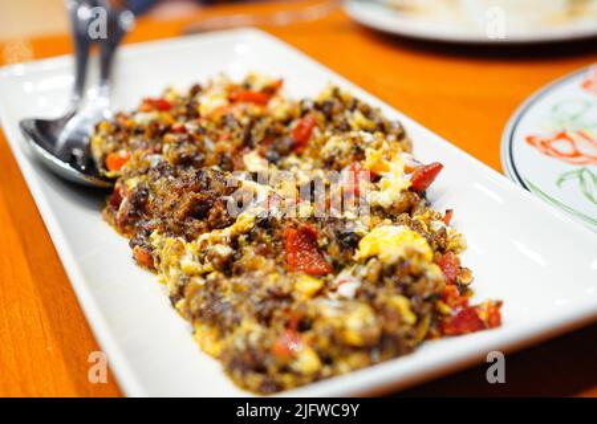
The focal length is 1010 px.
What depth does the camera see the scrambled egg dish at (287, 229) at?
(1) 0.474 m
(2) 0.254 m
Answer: 1
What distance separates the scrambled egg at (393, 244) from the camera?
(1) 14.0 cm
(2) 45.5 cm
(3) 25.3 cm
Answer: 2
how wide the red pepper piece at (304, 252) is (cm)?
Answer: 1.6 cm
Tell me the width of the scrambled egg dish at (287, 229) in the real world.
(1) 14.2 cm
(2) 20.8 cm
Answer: 1
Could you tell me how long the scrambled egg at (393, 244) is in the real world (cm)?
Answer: 3.2 cm
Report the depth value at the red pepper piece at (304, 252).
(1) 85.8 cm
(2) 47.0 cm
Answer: 2
